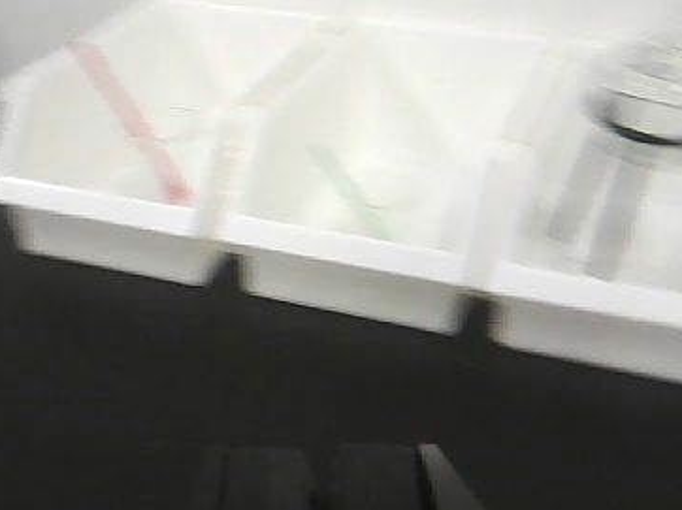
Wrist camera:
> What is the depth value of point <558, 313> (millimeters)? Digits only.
505
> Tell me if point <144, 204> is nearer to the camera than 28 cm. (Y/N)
N
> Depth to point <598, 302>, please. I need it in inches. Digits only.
18.8
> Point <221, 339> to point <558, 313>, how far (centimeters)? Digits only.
19.3
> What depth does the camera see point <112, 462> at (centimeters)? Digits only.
46.1
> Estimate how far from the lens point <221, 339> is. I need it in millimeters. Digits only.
543
